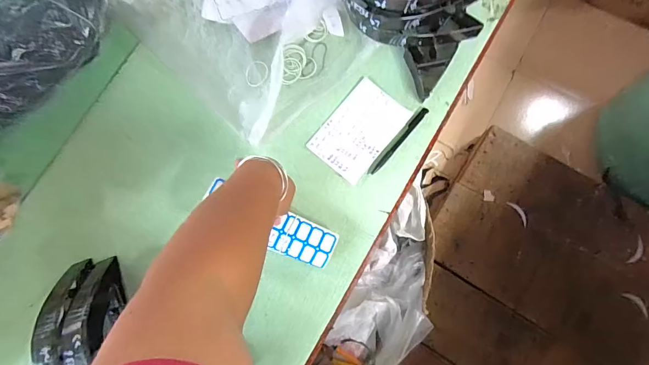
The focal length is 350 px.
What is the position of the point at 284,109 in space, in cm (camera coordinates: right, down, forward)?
(-6.6, -12.2, 58.7)

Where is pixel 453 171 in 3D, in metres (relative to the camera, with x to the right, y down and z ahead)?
(0.478, -0.042, 1.315)

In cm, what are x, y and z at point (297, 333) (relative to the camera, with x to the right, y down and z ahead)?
(-4.0, 22.7, 53.2)

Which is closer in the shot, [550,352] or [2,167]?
[2,167]

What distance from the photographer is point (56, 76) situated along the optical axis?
1.843 feet

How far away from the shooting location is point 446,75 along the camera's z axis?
58.7 centimetres

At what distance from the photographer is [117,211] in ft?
1.919

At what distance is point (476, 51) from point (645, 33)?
1231mm

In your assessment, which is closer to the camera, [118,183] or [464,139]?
[118,183]

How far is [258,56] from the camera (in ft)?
1.944

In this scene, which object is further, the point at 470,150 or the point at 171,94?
the point at 470,150

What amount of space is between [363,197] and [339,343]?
16.20 inches

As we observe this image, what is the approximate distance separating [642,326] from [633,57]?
995mm

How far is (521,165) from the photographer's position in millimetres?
1182

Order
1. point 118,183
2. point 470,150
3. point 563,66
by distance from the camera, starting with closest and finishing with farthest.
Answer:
point 118,183 < point 470,150 < point 563,66

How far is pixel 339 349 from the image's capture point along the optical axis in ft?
2.610

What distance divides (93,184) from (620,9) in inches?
68.86

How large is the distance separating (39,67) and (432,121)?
2.022ft

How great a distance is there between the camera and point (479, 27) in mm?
535

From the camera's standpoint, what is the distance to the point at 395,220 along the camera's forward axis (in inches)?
29.72

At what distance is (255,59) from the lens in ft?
1.932

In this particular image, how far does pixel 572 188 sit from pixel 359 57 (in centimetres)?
99.6

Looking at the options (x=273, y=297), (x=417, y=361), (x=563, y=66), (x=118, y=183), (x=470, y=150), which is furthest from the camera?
(x=563, y=66)
